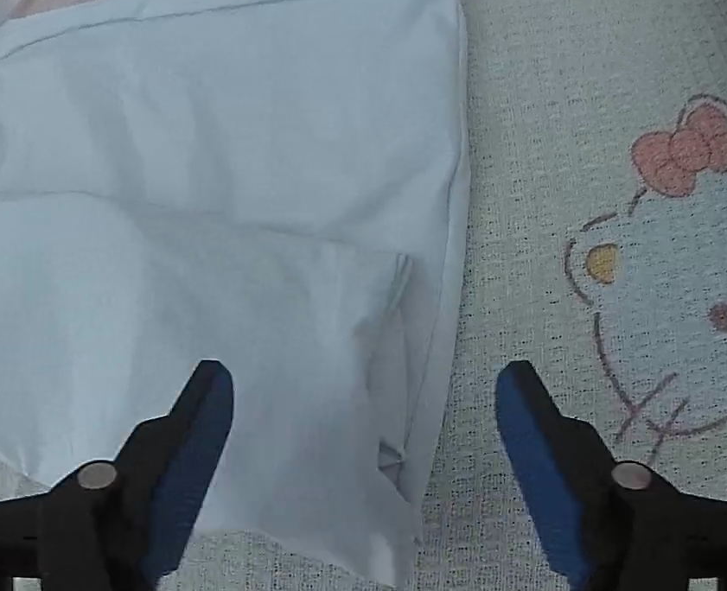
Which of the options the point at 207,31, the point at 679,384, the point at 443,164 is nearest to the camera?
the point at 679,384

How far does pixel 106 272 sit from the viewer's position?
6.84 inches

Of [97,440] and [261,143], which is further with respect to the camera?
[261,143]

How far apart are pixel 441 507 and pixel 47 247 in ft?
0.563

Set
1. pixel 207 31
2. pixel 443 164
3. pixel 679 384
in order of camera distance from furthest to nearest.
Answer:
pixel 207 31
pixel 443 164
pixel 679 384

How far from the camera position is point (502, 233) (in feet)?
0.575

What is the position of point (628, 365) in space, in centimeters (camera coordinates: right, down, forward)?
(8.4, 2.4, 15.4)

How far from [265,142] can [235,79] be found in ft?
0.135

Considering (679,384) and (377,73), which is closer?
(679,384)

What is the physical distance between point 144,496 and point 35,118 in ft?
0.871

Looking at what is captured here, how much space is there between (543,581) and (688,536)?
0.092 metres

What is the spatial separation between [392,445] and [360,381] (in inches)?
0.94

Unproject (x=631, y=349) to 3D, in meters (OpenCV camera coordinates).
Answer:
(0.085, 0.019, 0.155)

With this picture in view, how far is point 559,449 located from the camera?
0.284ft

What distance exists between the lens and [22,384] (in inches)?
6.90

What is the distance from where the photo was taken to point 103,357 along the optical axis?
0.556ft

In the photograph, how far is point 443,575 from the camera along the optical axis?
0.498ft

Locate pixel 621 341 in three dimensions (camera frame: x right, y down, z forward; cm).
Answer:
(8.2, 1.7, 15.6)

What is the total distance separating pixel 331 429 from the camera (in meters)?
0.159

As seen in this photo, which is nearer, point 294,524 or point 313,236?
point 294,524

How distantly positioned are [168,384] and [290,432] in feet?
0.142

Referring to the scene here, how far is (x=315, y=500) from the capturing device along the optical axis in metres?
0.153

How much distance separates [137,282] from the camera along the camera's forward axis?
17.1cm
